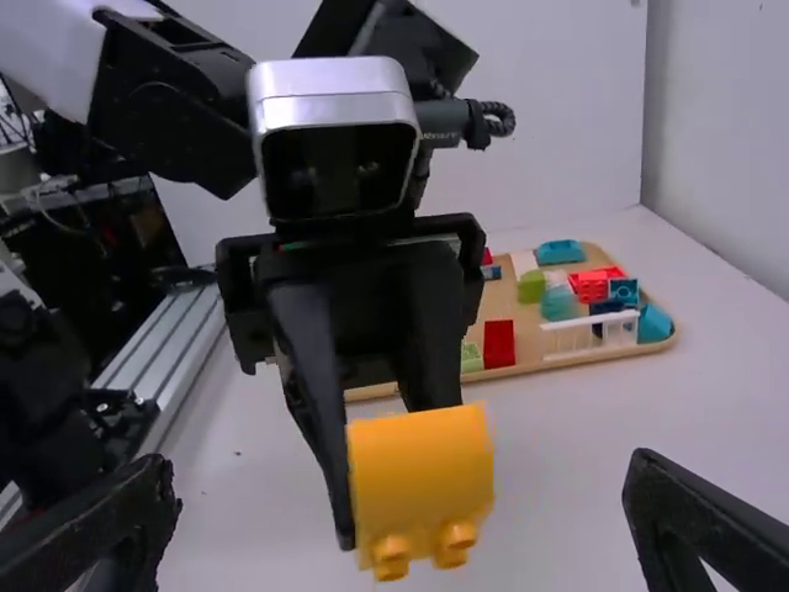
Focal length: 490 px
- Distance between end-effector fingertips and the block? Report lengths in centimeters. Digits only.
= 1.2
